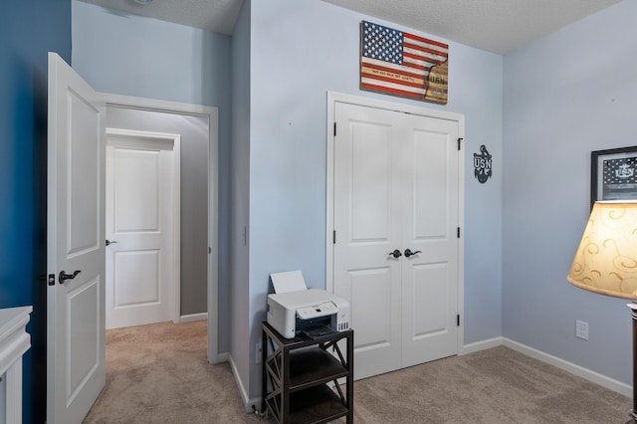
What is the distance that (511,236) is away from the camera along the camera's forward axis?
3158 mm

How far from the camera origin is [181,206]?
387 cm

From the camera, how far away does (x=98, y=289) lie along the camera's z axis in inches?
90.3

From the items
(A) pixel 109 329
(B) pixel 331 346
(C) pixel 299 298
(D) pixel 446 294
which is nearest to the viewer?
(C) pixel 299 298

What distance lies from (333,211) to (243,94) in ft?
3.44

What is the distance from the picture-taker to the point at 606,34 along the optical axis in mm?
2492

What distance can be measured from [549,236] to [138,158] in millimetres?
4176

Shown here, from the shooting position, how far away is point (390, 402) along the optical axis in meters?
2.25

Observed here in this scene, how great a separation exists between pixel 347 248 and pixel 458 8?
193cm

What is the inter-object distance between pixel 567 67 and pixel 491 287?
6.51 ft

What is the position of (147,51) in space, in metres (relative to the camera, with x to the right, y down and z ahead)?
(-1.30, -1.23, 2.56)

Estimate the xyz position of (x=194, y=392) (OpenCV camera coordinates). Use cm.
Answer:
(-88, 128, 238)

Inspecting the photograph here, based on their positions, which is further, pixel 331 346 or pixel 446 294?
pixel 446 294

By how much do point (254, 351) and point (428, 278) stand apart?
60.8 inches

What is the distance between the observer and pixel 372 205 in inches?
102

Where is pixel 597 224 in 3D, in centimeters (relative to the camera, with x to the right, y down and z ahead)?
(98, 4, 118)

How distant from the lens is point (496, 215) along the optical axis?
10.6 feet

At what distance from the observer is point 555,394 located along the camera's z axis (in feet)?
7.74

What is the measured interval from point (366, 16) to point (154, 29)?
1631mm

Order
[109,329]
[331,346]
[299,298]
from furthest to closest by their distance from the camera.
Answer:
[109,329] > [331,346] > [299,298]

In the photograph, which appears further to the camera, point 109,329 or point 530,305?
point 109,329

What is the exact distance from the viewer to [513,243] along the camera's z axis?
314 centimetres

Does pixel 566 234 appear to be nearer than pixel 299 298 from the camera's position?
No
